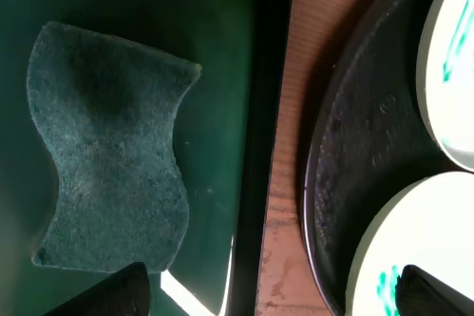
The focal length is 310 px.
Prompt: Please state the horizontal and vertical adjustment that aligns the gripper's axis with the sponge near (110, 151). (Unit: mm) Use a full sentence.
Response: Aiming the tool tip at the sponge near (110, 151) without moving forward requires 77 mm to the left and 17 mm up.

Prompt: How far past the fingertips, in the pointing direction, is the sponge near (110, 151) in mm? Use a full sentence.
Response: Ignoring sideways offset, the sponge near (110, 151) is ahead of the fingertips along the approach axis by 65 mm.

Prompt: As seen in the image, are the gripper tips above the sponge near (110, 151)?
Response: No.

